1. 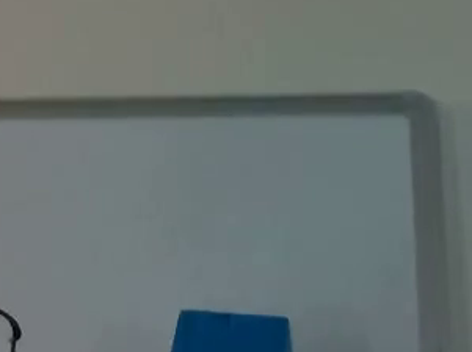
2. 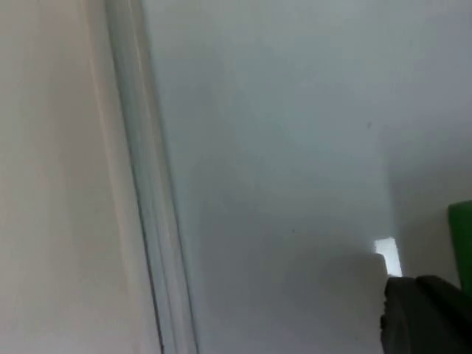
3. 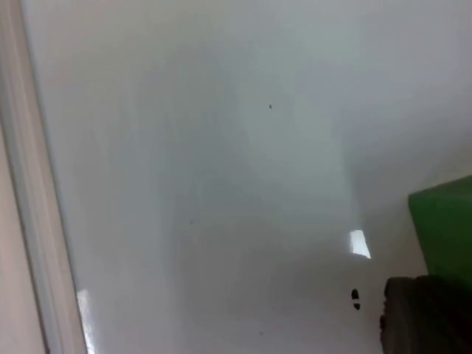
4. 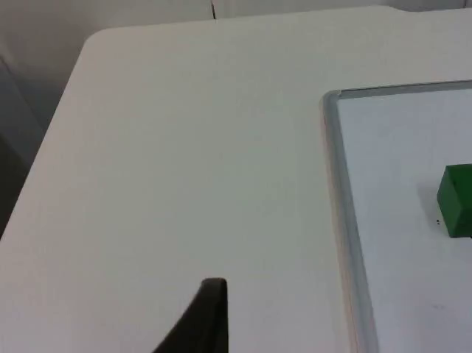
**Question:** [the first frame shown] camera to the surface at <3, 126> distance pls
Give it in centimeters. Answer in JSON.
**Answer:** {"value_cm": 57.6}

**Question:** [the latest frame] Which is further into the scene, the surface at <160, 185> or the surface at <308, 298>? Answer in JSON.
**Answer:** {"value": "surface at <160, 185>"}

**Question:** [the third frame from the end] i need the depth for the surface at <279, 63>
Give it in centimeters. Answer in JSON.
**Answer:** {"value_cm": 14.8}

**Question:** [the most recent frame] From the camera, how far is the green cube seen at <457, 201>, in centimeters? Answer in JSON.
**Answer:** {"value_cm": 39.5}

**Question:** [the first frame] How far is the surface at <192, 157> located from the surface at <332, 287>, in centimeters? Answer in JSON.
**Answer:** {"value_cm": 11.9}

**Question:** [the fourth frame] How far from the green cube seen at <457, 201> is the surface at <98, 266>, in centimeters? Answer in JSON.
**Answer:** {"value_cm": 34.3}

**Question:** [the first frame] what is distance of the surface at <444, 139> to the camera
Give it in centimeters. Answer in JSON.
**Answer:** {"value_cm": 53.8}

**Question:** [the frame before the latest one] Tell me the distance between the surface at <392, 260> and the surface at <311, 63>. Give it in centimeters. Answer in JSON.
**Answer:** {"value_cm": 6.2}

